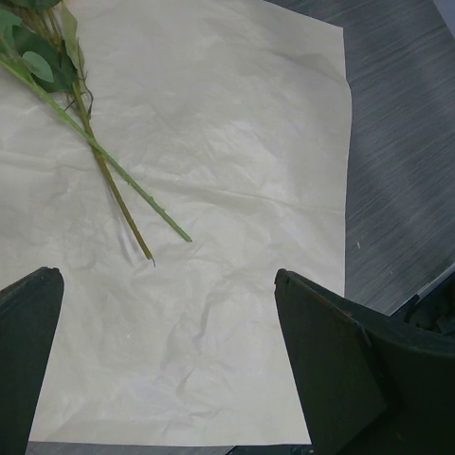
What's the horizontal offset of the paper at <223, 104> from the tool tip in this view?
Roughly 61 mm right for the paper at <223, 104>.
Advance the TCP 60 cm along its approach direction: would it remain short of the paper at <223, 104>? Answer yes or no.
No.
